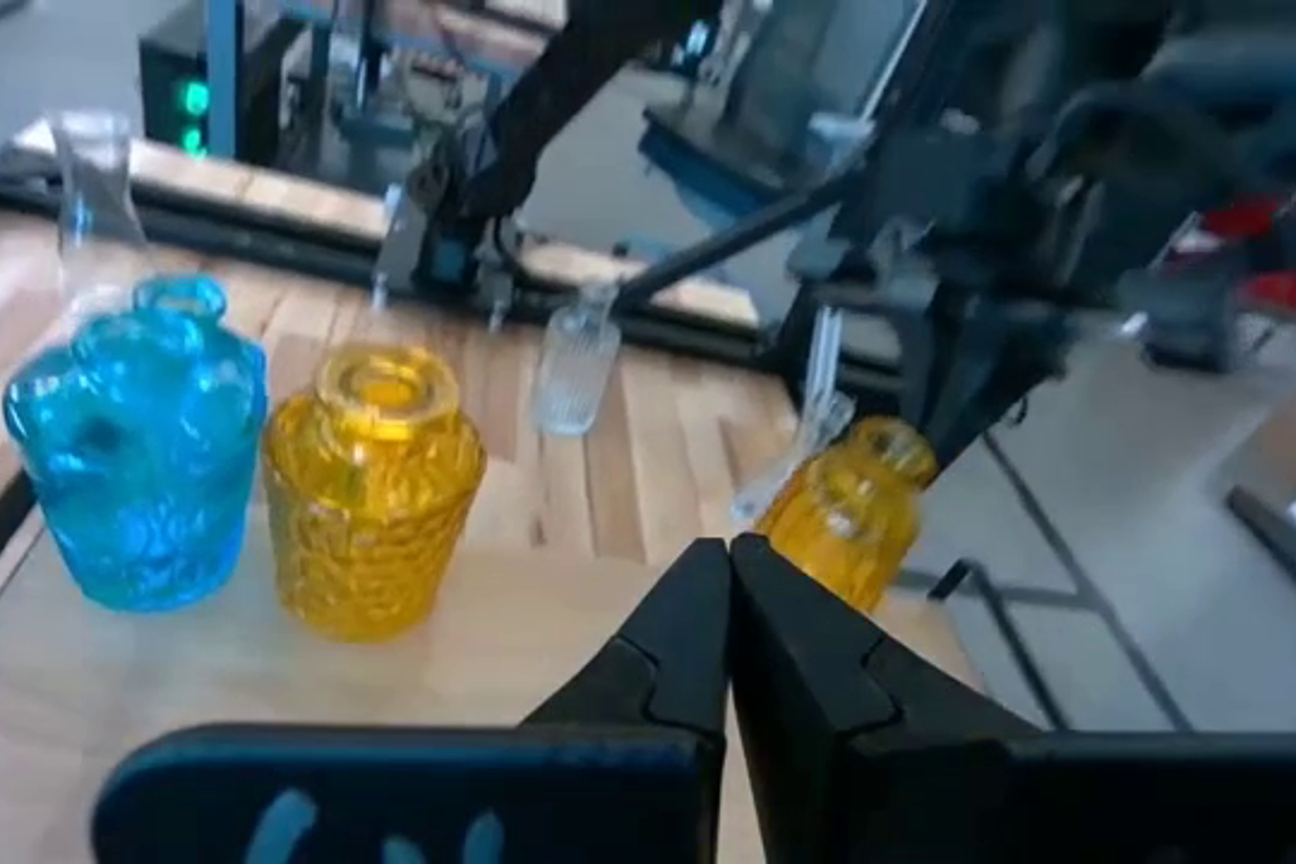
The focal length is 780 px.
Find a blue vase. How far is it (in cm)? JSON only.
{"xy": [138, 404], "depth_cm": 23.5}
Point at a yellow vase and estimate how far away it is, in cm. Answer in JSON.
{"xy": [373, 442], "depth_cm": 25.2}
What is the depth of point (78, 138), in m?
0.518
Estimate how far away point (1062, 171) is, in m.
0.300
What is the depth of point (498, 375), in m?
0.692
